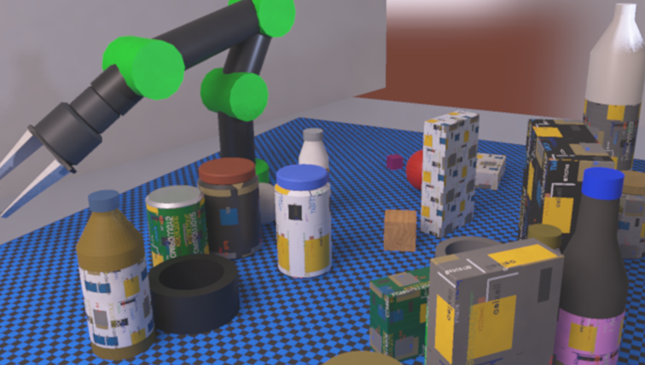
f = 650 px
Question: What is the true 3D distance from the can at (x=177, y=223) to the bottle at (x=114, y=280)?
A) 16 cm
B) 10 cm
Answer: A

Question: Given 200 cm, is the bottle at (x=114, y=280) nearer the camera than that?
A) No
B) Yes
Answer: B

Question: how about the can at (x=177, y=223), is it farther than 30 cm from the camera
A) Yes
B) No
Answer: A

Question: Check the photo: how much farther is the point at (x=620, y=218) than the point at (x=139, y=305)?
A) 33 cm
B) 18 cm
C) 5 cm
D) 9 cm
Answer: B

